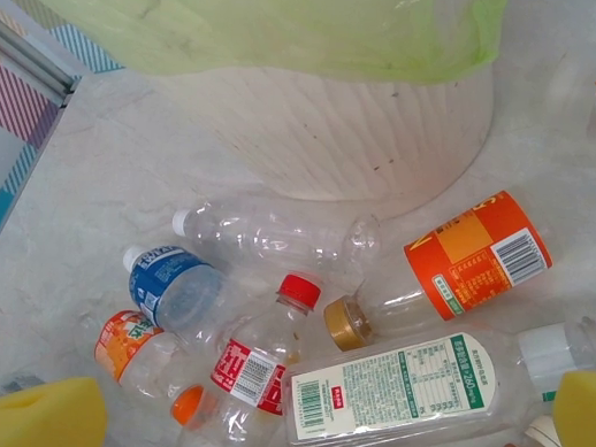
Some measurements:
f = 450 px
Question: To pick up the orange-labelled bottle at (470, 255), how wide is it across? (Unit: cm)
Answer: 5.3 cm

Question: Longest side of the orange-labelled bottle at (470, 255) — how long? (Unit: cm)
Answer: 14.7 cm

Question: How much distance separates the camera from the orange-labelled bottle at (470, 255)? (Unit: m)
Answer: 0.276 m

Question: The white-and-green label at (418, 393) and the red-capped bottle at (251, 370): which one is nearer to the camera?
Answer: the white-and-green label

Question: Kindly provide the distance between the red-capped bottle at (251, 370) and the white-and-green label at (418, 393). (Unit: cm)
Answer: 11.5 cm

